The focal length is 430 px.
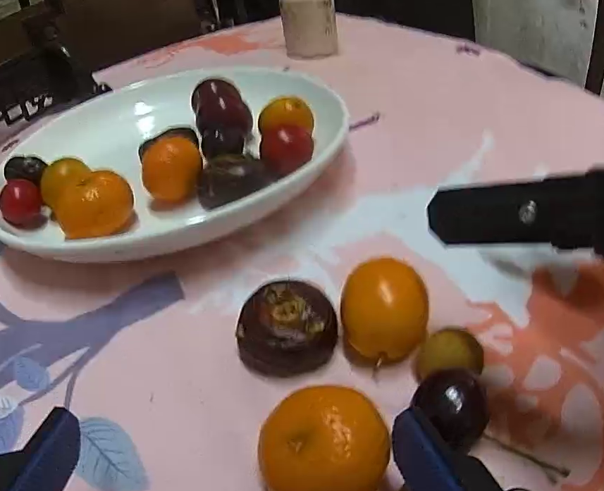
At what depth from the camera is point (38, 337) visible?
0.184 meters

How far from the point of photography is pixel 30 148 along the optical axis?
297mm

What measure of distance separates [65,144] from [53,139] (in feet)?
0.039

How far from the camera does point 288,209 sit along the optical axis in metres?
0.250

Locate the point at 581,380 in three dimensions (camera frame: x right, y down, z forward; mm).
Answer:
(119, 51, 147)

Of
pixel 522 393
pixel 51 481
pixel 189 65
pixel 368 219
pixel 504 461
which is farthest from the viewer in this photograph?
pixel 189 65

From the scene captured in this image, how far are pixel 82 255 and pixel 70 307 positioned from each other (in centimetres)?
3.5

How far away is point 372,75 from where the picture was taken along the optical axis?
417mm

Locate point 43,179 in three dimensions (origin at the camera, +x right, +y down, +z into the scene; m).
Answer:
(-0.158, -0.045, 0.233)

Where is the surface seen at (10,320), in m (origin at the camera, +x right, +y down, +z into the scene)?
(-0.157, 0.038, 0.194)

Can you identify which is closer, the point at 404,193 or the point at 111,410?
the point at 111,410

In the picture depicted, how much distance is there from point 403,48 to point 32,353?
0.499m

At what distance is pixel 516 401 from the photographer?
0.146 metres

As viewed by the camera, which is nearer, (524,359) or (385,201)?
(524,359)

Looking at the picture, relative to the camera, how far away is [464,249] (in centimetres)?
21.3

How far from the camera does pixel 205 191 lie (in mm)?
231

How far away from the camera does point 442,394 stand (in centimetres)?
12.6

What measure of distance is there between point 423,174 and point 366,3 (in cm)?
206.6

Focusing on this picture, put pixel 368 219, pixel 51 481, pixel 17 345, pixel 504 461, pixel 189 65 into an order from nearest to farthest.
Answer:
pixel 51 481 → pixel 504 461 → pixel 17 345 → pixel 368 219 → pixel 189 65

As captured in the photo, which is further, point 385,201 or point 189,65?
point 189,65

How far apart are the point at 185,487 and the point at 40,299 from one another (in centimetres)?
14.0

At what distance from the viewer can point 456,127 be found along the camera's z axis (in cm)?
31.6

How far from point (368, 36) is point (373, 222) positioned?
1.367ft
